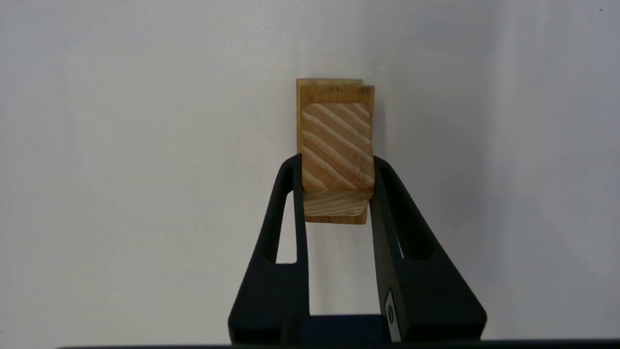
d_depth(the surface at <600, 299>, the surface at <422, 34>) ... 33 mm
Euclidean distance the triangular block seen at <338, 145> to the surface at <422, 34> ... 80 mm
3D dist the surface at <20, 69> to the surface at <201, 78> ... 110 mm
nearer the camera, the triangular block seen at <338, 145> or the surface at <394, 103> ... the triangular block seen at <338, 145>
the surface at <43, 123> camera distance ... 189 mm
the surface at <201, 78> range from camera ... 168 mm
